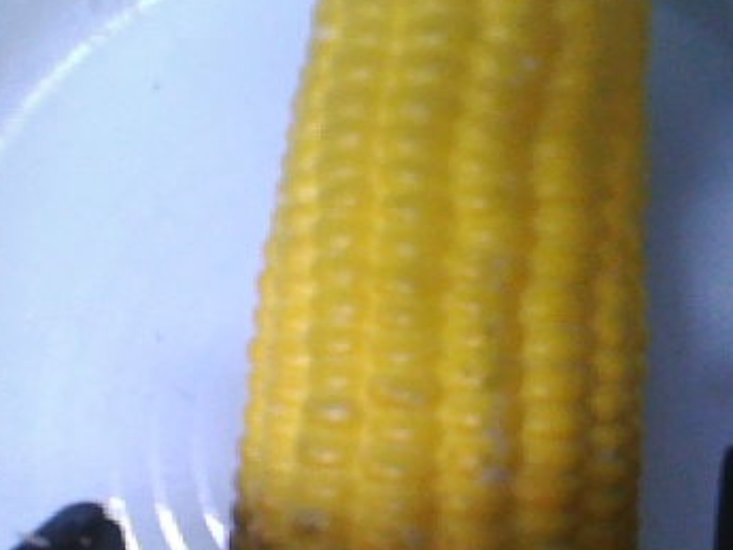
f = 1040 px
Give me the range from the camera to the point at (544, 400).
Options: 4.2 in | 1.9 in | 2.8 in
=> 4.2 in
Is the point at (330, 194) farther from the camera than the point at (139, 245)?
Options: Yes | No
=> No
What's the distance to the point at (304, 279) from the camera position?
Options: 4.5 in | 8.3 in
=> 4.5 in
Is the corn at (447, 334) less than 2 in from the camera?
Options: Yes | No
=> No
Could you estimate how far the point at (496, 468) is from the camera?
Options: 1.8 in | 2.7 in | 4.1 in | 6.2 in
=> 4.1 in
